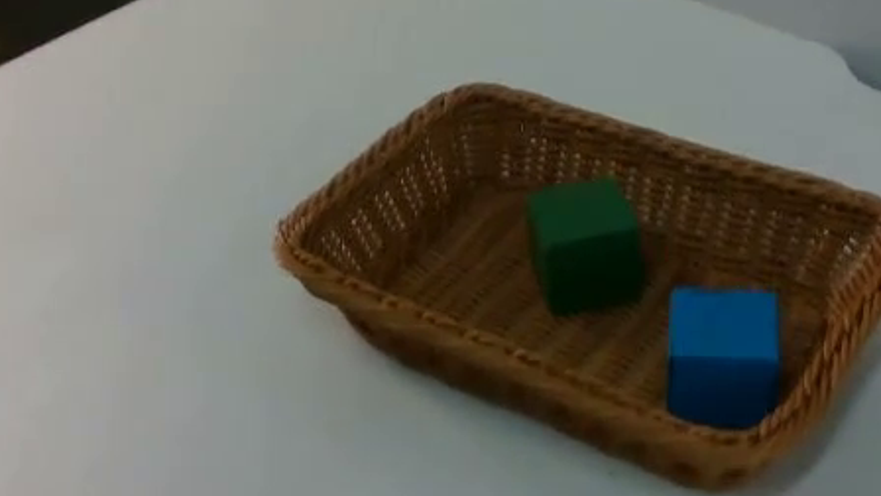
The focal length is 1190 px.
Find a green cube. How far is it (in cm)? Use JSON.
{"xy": [583, 225], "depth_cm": 61.6}
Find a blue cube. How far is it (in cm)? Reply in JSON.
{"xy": [722, 333], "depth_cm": 54.9}
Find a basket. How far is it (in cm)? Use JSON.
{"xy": [413, 241], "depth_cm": 69.0}
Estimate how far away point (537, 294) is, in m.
0.66
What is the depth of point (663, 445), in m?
0.54
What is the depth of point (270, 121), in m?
0.82
